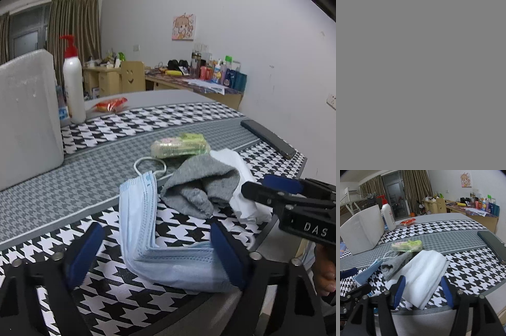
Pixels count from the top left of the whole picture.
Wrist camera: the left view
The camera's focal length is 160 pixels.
What is the depth value of the pump bottle at (73, 82)? Roughly is fine. Reply in plain English.
I'd say 9 inches.
How far is the blue face mask at (138, 219) from where the picture was taken? Roughly is fine. Reply in plain English.
The camera is 5 inches from the blue face mask at (138, 219).
What depth does the camera see the point at (73, 205) at? Roughly is fine. Reply in plain English.
About 6 inches from the camera.
